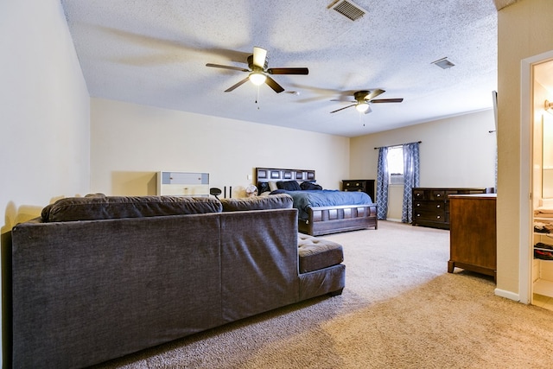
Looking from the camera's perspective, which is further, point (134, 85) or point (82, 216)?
point (134, 85)

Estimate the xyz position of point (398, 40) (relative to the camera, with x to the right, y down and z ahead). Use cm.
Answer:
(142, -167, 277)

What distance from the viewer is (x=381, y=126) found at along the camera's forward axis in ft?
22.6

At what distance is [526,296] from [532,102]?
5.48 feet

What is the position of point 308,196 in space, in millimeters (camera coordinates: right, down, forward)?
(641, 239, 4727)

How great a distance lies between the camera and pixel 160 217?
1.48 m

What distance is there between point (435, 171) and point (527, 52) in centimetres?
471

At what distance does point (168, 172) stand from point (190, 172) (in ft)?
1.56

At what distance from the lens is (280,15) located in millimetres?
2383

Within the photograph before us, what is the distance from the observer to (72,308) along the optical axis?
4.05 feet

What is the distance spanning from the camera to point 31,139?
1518mm

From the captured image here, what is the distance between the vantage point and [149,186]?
518 centimetres

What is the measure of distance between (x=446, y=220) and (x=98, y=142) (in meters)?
7.61

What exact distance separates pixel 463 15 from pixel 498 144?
4.35 feet

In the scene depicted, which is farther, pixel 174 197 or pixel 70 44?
pixel 70 44

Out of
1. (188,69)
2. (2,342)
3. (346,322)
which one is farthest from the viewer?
(188,69)

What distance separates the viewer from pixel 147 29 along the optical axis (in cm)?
262

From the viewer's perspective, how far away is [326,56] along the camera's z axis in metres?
3.14

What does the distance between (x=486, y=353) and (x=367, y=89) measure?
3.91 m

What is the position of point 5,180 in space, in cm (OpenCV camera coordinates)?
(-135, -2, 119)

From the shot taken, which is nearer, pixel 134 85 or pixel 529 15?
pixel 529 15

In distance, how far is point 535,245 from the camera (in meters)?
2.35

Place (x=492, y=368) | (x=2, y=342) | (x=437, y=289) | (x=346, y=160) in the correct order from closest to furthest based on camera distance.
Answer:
(x=2, y=342)
(x=492, y=368)
(x=437, y=289)
(x=346, y=160)
